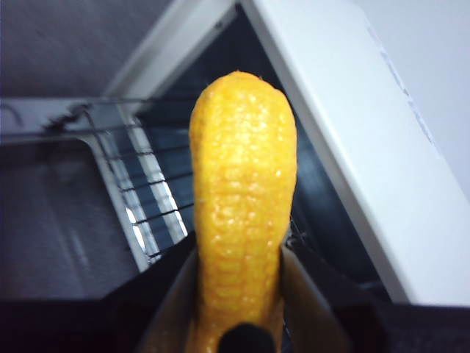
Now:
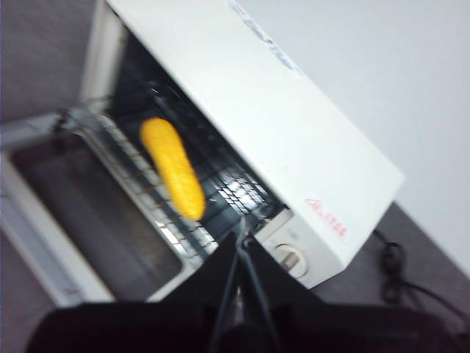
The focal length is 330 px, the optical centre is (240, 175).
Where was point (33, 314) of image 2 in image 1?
out of view
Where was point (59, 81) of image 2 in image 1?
[79, 48]
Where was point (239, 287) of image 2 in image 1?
on the gripper
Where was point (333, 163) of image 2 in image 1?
out of view
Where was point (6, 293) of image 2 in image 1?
out of view
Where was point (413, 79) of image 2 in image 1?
out of view
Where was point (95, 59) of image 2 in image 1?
[159, 38]
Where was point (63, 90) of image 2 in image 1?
[81, 62]
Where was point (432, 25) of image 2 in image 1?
out of view
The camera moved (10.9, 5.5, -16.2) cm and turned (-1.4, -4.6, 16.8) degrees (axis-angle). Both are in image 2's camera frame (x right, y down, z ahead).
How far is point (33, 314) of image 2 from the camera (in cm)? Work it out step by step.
Match in image 1: out of view, so can't triangulate
Depth by eye ≈ 32.9 cm
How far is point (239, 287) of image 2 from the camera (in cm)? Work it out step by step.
Match in image 1: it moves with the camera, so can't triangulate
Depth by eye ≈ 11.6 cm
